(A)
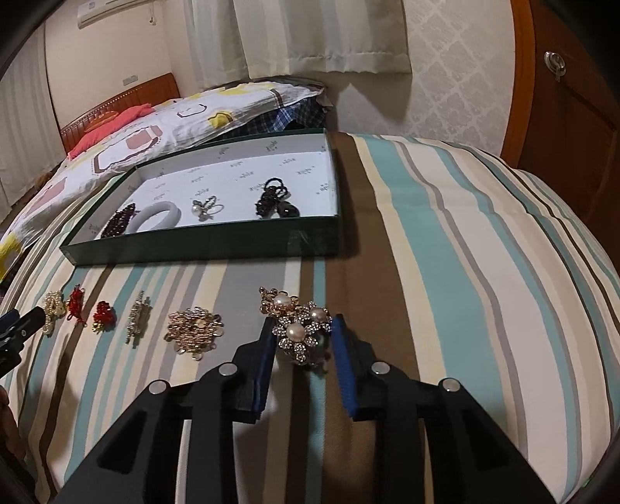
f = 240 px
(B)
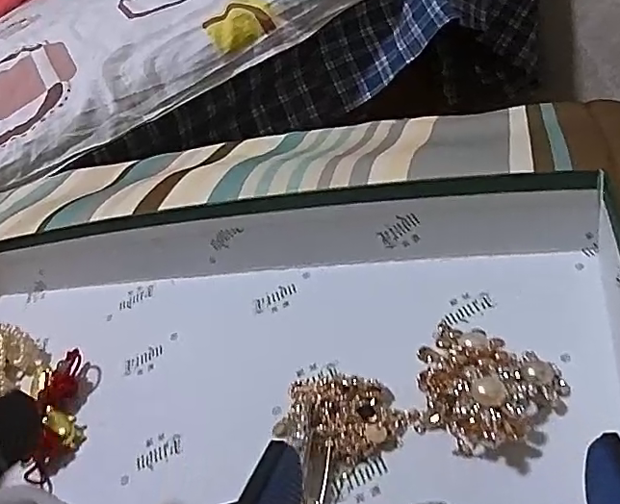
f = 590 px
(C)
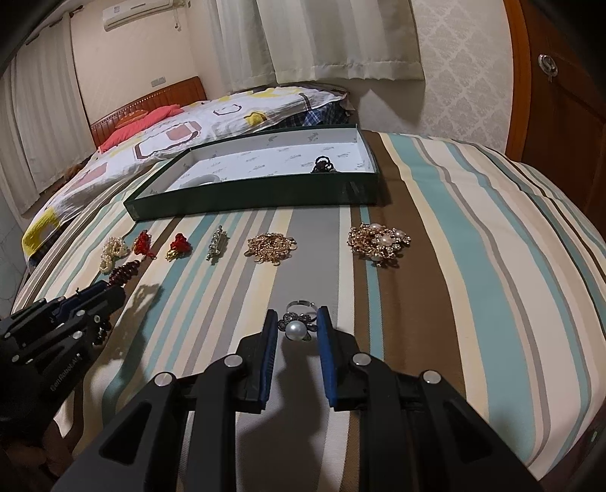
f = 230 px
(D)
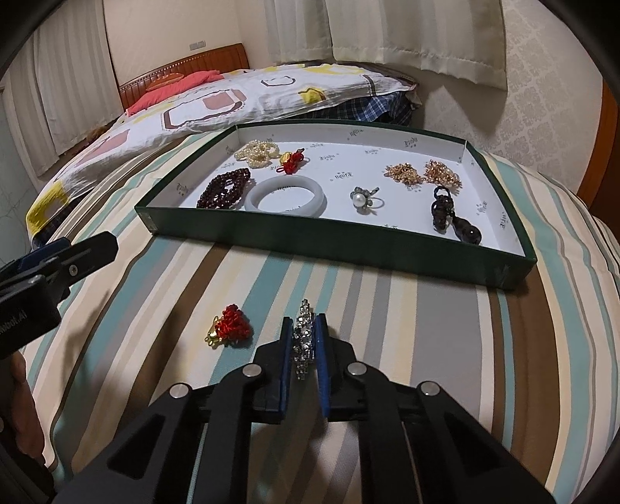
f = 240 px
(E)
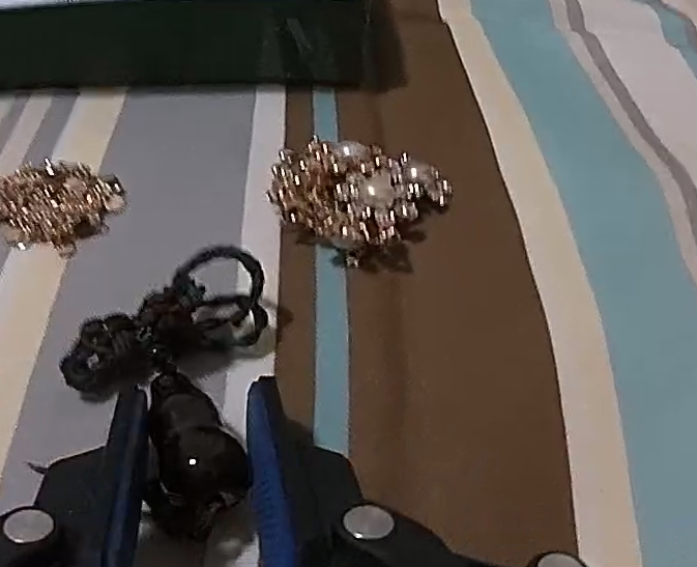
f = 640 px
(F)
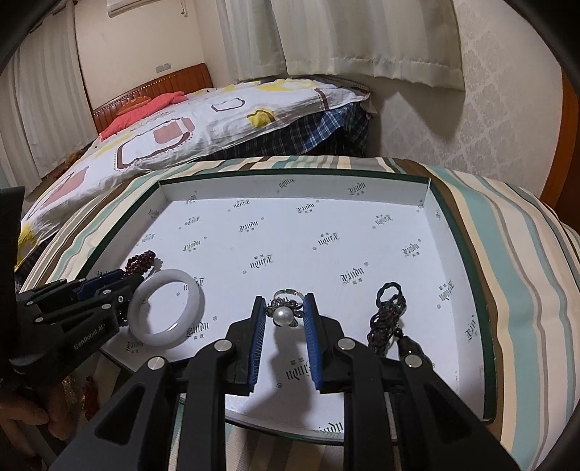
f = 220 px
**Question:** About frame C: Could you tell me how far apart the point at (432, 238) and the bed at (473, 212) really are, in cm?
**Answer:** 8.2 cm

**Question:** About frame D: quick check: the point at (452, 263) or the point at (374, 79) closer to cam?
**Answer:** The point at (452, 263)

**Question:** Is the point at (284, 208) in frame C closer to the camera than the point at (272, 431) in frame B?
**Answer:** No

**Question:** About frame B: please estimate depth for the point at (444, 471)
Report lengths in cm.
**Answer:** 15.3 cm

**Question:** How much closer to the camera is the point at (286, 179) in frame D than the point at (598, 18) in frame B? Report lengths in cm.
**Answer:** 52.5 cm

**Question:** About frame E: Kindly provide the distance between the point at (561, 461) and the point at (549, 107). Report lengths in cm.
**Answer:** 13.4 cm

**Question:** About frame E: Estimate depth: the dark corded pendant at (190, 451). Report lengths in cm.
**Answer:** 11.1 cm

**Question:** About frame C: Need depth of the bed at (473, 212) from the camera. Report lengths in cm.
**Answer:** 18.8 cm

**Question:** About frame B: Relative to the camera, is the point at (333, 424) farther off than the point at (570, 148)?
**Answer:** No

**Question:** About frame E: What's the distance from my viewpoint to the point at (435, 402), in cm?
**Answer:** 13.9 cm

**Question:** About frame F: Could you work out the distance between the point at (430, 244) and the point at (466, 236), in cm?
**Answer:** 4.7 cm

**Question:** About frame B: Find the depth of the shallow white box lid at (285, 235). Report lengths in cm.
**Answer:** 23.5 cm

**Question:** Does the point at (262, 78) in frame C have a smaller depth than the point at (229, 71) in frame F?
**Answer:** Yes

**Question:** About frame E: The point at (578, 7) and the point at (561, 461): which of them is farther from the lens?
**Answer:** The point at (578, 7)

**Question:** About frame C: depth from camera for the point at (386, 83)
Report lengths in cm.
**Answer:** 66.7 cm

